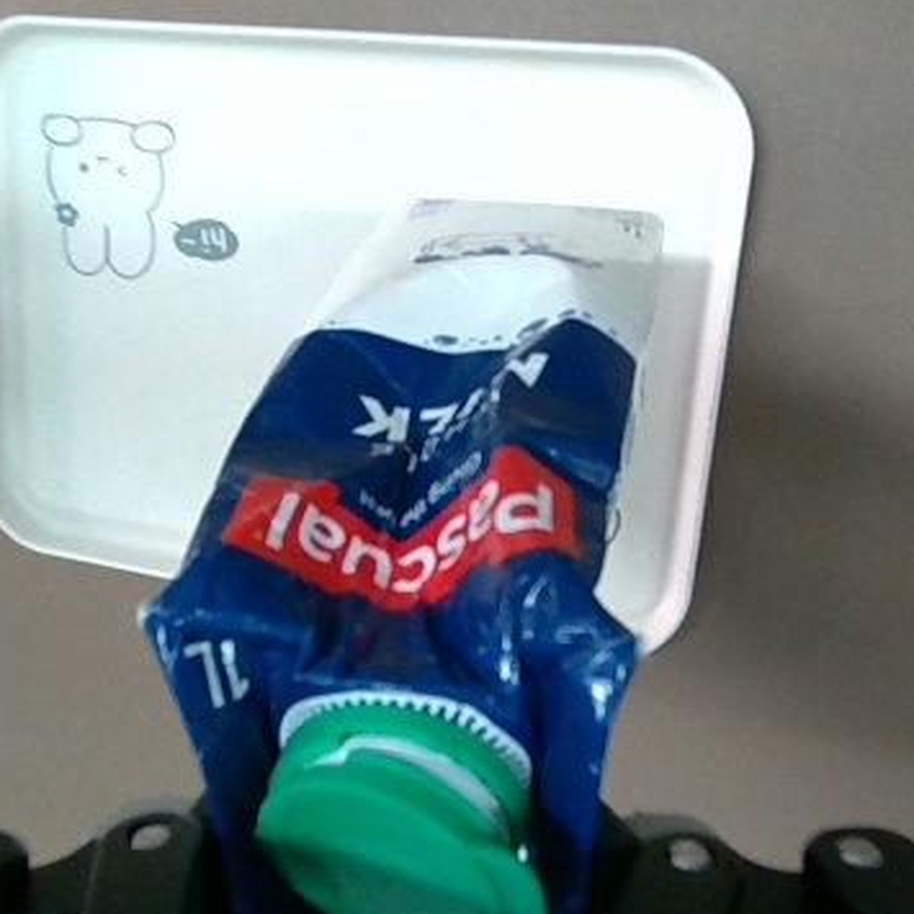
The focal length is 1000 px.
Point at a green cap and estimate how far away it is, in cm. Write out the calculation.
Pixel: (392, 822)
Edge pixels: (262, 812), (523, 835)
Apparent span = √((523 − 262)² + (835 − 812)²) = 262 px
Physical span ≈ 3.0 cm
Depth = focal length × physical span ÷ apparent span = 1000 × 3.0 ÷ 262 = 11.5 cm
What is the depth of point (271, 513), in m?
0.126
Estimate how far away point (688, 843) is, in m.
0.113
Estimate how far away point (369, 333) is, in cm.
17.3
